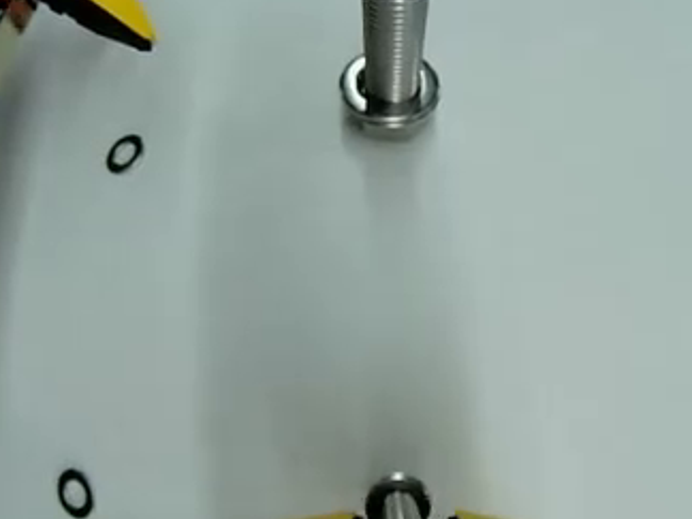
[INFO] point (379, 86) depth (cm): 15
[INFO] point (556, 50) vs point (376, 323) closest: point (376, 323)
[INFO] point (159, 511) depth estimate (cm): 13
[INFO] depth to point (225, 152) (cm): 17
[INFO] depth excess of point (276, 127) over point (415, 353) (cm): 3
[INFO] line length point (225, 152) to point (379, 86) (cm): 6
